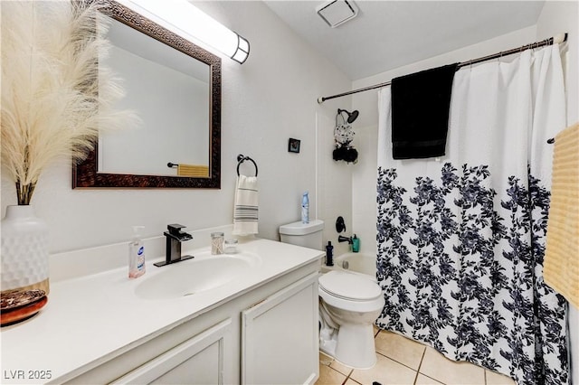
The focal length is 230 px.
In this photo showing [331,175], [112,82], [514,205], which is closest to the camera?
[112,82]

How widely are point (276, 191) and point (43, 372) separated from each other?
1331 millimetres

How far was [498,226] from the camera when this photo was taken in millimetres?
1408

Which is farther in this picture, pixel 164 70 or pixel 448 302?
pixel 448 302

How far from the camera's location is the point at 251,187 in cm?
135

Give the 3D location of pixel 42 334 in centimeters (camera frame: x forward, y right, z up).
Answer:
(51, -54, -31)

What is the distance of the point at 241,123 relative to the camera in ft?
4.61

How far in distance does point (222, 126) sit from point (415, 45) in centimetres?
180

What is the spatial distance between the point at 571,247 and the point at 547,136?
74 centimetres

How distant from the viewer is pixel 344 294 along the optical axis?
1417 millimetres

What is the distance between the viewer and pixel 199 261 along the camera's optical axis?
41.6 inches

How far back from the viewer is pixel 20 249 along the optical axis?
62 centimetres

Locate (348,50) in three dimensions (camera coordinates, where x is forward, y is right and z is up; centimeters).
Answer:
(204, 51, 124)

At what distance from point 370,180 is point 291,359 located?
1.90m

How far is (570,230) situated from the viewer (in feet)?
2.74

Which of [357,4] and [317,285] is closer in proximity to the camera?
[317,285]

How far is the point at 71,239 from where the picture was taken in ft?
2.73

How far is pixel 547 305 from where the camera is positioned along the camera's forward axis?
1209mm

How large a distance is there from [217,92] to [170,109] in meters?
0.28

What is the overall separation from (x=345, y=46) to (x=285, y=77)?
68 cm

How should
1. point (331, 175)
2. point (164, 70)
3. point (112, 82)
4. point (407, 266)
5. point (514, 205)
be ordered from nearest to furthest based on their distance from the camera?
point (112, 82), point (164, 70), point (514, 205), point (407, 266), point (331, 175)

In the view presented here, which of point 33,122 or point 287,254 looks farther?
point 287,254

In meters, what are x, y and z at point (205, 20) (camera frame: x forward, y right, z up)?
(1.14, -0.41, 0.84)
